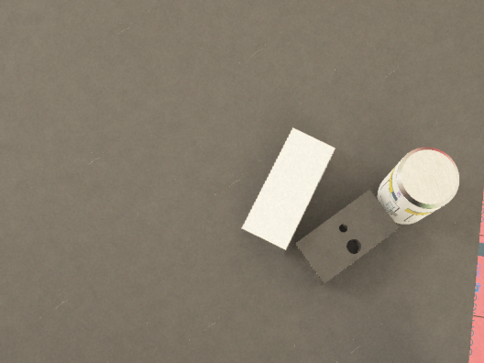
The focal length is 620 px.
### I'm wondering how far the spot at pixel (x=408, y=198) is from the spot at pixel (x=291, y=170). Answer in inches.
5.4

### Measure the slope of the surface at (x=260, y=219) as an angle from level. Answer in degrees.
0

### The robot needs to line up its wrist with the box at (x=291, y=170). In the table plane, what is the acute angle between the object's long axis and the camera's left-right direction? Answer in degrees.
63

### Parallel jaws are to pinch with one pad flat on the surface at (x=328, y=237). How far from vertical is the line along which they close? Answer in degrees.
0

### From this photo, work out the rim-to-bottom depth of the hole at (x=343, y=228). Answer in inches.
0.7

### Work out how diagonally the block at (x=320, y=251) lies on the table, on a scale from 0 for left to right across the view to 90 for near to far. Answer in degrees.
35

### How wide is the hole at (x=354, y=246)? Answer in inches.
0.7

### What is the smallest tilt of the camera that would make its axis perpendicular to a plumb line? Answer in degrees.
78

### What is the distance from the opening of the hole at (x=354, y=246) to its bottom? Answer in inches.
1.0

